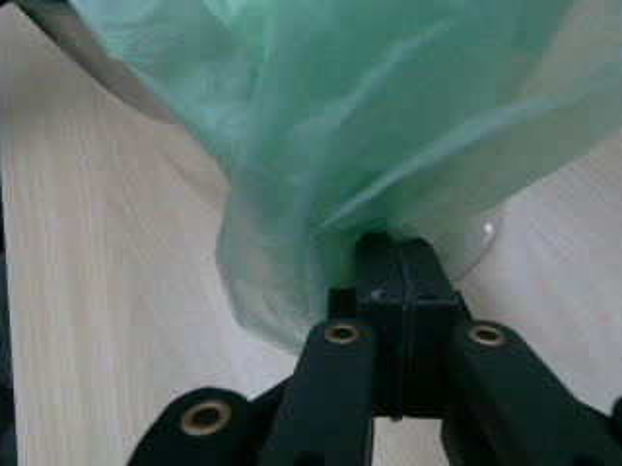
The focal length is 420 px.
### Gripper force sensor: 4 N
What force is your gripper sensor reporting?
4 N

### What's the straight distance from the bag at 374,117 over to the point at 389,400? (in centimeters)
6 cm

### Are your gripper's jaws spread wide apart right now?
No, they're together.

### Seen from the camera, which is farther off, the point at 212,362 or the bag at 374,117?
the point at 212,362

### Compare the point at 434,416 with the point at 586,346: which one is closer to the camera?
the point at 434,416

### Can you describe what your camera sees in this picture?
A black gripper with its jaws together is at a thin, translucent green plastic bag above a light wooden surface, with a clear rounded object partly visible behind the bag.

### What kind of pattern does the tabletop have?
It has a pale wood-grain pattern with fine streaks.

